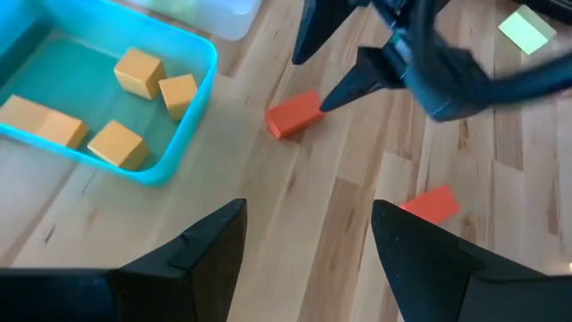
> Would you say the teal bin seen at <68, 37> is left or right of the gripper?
Left.
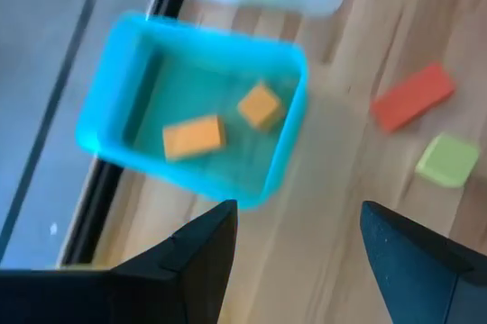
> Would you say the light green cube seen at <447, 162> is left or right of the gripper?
Right.
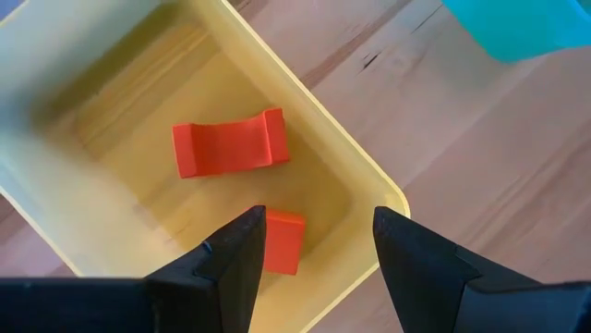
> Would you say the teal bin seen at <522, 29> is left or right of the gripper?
Right.
